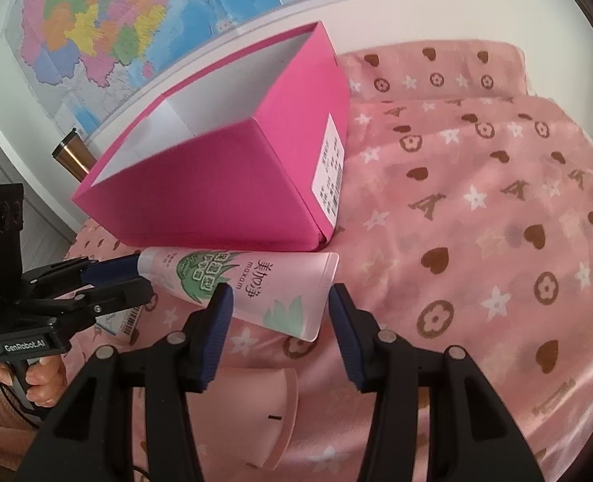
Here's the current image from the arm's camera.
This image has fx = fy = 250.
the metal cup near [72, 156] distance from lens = 36.1 cm
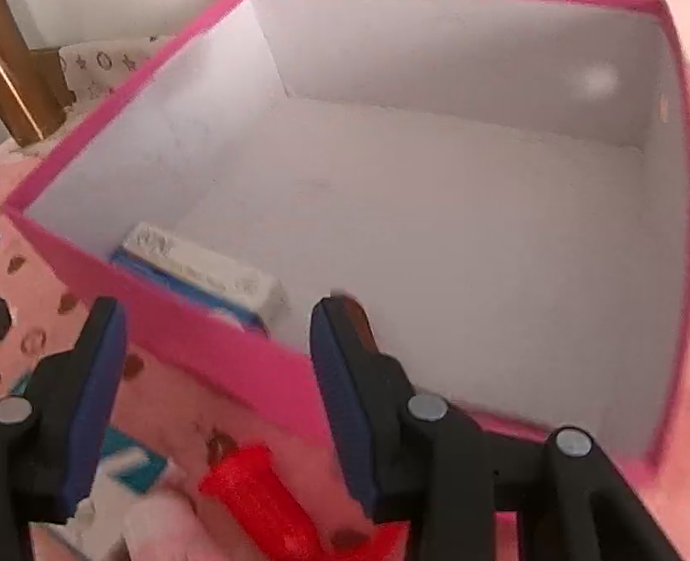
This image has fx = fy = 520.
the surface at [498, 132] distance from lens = 32.8 cm
